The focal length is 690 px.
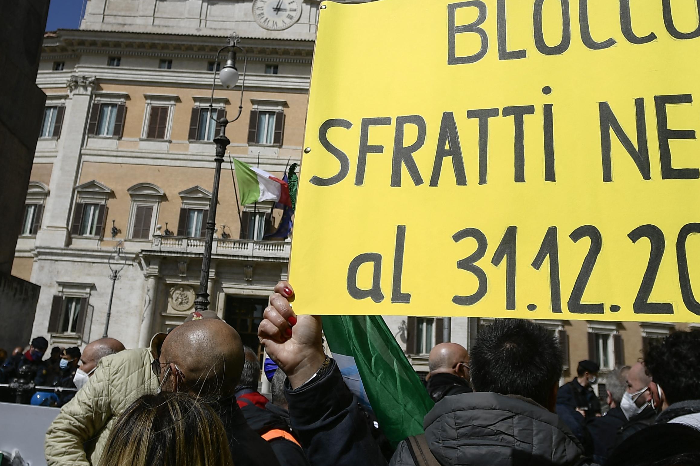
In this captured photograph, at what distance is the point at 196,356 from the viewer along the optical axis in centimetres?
233

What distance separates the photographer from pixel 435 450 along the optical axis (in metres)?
2.02

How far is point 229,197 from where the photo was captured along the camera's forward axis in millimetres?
28480

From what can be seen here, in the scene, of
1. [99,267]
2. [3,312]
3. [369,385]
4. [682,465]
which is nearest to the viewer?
[682,465]

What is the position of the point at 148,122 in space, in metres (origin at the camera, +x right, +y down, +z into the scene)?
(-8.83, -4.83, 29.92)

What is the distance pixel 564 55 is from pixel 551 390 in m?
1.28

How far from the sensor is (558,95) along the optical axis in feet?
6.10

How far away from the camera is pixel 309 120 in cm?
195

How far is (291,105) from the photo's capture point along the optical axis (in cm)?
3012

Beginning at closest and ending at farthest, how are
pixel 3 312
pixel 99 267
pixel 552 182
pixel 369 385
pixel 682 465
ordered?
pixel 682 465
pixel 552 182
pixel 369 385
pixel 3 312
pixel 99 267

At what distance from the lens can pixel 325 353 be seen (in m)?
1.55

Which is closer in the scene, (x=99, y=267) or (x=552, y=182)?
(x=552, y=182)

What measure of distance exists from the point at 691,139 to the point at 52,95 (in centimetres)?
3302

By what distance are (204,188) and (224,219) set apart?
1.58 metres

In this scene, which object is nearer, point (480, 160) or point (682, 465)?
point (682, 465)

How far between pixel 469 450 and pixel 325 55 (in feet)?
3.95

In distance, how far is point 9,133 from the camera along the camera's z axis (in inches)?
263

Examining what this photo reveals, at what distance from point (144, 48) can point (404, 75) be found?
31.7m

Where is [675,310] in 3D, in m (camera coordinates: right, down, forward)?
(0.70, 0.17, 1.53)

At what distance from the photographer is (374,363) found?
4.25m

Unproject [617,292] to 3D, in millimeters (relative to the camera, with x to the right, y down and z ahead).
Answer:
(604, 136, 1600)

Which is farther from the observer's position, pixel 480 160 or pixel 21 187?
pixel 21 187

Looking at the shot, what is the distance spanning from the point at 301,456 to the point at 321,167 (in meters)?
1.29
